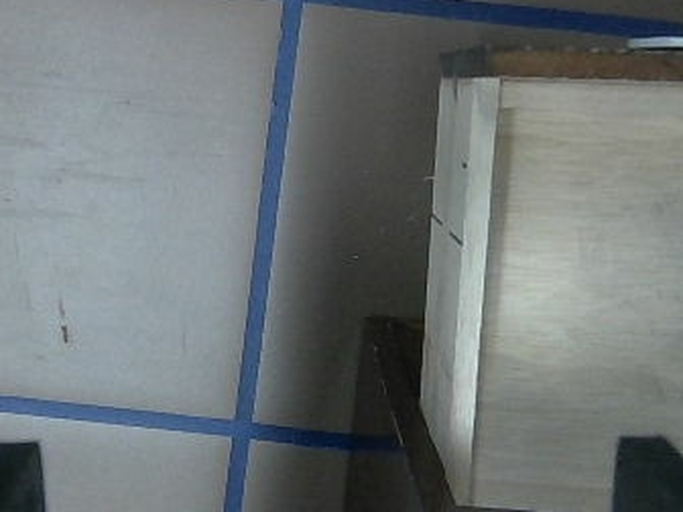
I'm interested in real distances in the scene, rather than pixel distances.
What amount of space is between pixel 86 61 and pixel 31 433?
0.680ft

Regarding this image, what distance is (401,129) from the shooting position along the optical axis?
48.9 centimetres

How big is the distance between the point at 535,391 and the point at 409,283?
161 mm

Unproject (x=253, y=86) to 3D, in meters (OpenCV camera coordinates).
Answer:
(-0.045, -0.086, 0.478)

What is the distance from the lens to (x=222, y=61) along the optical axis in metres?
0.474

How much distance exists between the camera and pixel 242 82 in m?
0.477

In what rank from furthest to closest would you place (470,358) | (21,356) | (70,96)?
(21,356) → (70,96) → (470,358)

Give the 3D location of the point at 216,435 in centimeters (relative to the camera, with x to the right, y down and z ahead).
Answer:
(-6.9, 9.9, 52.5)

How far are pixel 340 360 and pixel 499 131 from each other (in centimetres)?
22.1

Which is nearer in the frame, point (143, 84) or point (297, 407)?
point (143, 84)

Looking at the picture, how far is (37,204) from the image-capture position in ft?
1.595

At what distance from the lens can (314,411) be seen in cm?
52.5

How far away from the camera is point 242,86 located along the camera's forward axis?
1.568 feet

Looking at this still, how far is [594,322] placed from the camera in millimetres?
362

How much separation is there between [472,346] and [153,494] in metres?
0.263

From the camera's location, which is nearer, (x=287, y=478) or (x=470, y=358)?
(x=470, y=358)

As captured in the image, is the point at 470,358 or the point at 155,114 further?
the point at 155,114

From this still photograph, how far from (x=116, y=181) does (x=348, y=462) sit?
0.198 m

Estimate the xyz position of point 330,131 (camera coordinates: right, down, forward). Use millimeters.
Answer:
(-6, -64, 487)

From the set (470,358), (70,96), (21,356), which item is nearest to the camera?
(470,358)

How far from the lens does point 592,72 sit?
29.4 centimetres

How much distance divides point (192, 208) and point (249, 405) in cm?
11.4

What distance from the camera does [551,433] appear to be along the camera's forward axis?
14.20 inches
